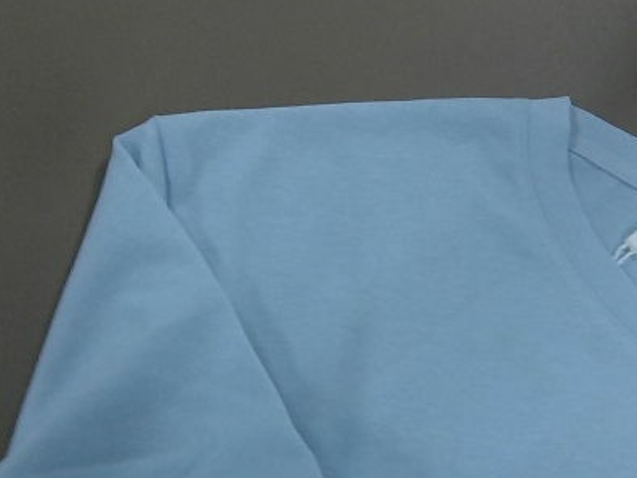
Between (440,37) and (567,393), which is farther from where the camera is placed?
(440,37)

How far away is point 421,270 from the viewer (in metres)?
0.27

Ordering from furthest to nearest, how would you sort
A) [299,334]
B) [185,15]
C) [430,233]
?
1. [185,15]
2. [430,233]
3. [299,334]

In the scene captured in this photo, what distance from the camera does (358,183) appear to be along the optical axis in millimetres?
282

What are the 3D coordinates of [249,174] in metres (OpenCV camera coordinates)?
(-0.026, -0.024, 0.278)

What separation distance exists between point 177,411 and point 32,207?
9.2cm

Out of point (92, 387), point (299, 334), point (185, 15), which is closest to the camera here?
point (92, 387)

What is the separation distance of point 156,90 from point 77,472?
0.15 m

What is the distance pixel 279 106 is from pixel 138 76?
0.186ft

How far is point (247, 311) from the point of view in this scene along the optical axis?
25.3 cm

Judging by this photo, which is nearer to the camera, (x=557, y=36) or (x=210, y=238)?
(x=210, y=238)

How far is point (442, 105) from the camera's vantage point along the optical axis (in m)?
0.30

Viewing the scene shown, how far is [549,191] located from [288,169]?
0.333ft

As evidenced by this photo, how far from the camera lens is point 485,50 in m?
0.32

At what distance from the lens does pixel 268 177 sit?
10.97 inches

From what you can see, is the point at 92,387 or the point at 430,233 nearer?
the point at 92,387

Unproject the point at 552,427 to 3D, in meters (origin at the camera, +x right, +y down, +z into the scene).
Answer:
(0.078, 0.063, 0.247)

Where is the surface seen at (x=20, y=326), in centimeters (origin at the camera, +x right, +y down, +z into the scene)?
(-9.8, 2.9, 24.3)

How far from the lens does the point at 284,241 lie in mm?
267

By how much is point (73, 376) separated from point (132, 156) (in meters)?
0.09

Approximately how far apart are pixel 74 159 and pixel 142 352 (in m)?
0.08

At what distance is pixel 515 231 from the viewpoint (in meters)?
0.28

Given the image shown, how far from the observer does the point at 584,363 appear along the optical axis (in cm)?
25.9
